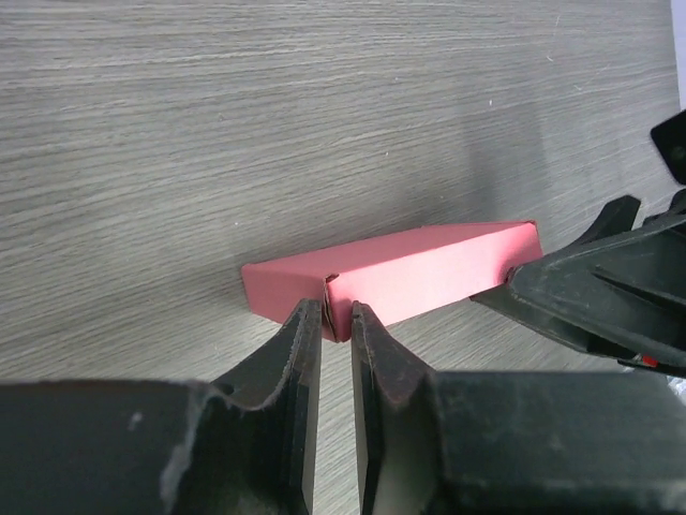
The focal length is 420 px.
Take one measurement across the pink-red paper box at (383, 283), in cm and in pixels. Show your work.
Actual size ≈ 14.8 cm
Edges: (253, 311), (541, 250)
Size in the image = √((541 - 253)² + (311 - 250)²) = 294 px
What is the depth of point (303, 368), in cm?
8.8
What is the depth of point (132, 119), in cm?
18.3
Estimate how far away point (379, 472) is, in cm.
6.2
